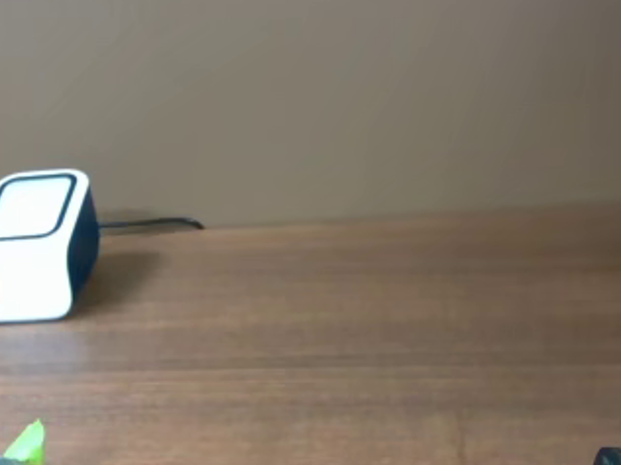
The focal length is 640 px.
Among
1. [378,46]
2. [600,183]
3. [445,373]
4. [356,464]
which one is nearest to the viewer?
[356,464]

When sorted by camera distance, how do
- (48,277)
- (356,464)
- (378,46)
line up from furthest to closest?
(378,46) > (48,277) > (356,464)

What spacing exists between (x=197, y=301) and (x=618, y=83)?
16.10 inches

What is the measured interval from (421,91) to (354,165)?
0.299 ft

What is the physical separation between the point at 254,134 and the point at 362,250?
14.8 centimetres

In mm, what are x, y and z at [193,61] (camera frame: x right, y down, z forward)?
(-105, -153, 568)

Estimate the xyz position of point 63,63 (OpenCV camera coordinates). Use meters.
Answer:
(-0.225, -0.154, 0.570)

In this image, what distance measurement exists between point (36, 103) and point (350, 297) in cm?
34.7

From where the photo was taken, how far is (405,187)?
0.62 m

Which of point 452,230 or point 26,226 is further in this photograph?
point 452,230

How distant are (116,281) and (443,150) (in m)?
0.32

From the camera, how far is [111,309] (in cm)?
50.8

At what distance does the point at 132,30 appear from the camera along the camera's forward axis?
55.6 centimetres

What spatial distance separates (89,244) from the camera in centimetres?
54.0

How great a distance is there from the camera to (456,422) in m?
0.37

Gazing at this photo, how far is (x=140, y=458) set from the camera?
355mm

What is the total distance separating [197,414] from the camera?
1.266 ft

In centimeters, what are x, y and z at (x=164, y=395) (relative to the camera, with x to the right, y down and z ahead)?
(-9.5, 10.5, 40.6)

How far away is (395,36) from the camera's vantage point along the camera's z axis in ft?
1.82

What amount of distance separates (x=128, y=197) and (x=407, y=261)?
0.28 metres

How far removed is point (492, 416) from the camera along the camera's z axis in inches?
14.54

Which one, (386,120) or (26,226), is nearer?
(26,226)
